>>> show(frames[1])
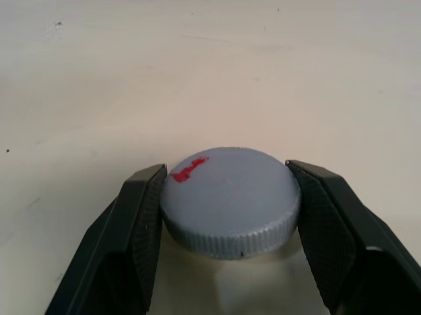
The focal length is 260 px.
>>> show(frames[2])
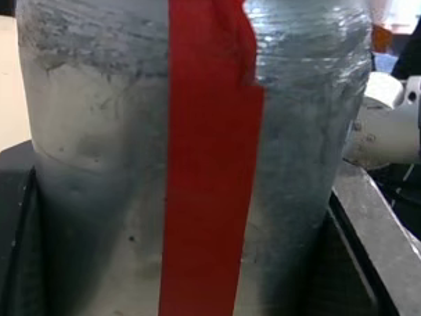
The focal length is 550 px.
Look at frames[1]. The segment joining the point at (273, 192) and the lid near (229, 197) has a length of 0.5 in.
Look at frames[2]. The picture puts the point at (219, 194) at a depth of 2.5 in.
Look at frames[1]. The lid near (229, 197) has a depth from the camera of 3.1 in.
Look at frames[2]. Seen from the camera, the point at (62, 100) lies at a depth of 2.4 in.
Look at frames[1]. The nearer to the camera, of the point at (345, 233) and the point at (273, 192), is the point at (345, 233).
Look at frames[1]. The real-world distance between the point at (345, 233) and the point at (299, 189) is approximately 1.0 in.
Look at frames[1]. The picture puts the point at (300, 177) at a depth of 3.4 in.
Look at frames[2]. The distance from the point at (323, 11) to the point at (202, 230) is 1.1 in.
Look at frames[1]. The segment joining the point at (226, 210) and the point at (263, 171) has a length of 0.9 in.
